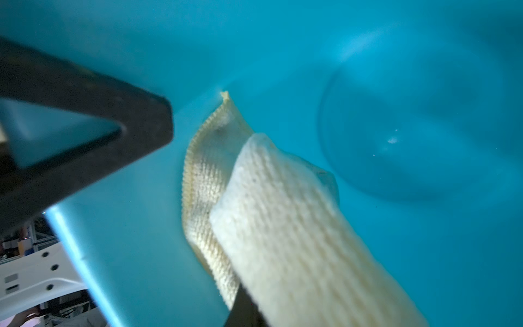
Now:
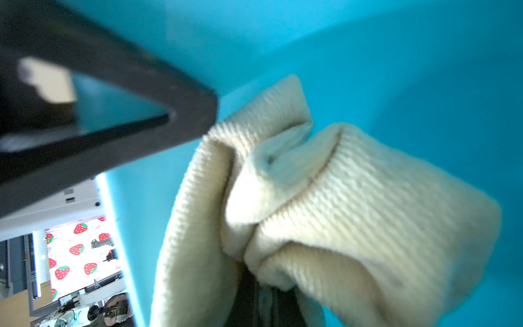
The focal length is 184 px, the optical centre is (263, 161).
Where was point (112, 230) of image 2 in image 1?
moved
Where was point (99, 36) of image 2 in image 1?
moved
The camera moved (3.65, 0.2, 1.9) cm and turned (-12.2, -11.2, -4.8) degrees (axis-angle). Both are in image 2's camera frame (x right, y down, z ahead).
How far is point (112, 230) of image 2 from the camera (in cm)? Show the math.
Same point in image 1: it moved, so can't triangulate
Estimated depth ~ 7.9 cm
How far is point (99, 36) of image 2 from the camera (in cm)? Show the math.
Same point in image 1: it moved, so can't triangulate
Estimated depth ~ 4.7 cm
